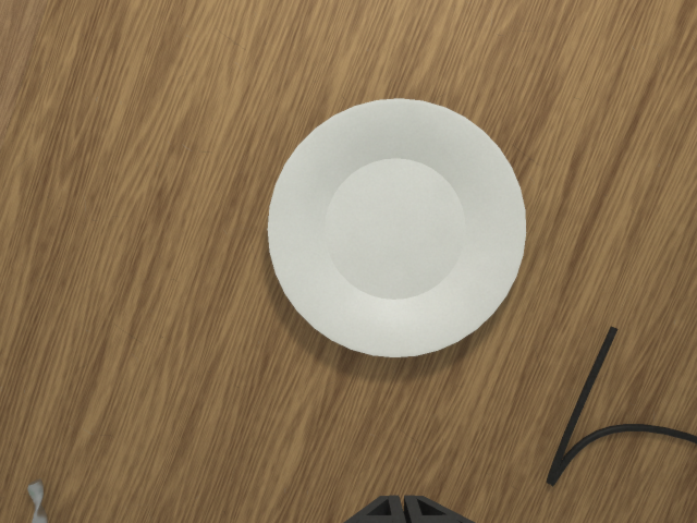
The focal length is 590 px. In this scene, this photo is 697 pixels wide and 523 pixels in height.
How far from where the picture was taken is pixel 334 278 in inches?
16.15

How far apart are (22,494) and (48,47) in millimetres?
320

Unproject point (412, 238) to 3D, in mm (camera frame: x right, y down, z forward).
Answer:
(45, -16, 410)

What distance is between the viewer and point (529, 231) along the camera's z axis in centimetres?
41.4

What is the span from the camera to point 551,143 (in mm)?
408

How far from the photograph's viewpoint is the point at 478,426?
1.406 feet

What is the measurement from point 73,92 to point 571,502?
462 millimetres

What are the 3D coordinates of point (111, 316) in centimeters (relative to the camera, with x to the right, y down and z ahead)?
(-16.9, 3.9, 41.8)

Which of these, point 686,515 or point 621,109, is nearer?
point 621,109

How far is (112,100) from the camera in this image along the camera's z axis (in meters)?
0.403

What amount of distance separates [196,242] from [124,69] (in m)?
0.127

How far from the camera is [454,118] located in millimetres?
387

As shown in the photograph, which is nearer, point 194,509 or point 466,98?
point 466,98

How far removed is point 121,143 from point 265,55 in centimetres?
11.7

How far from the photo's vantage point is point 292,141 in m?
0.406

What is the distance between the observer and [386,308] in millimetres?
412
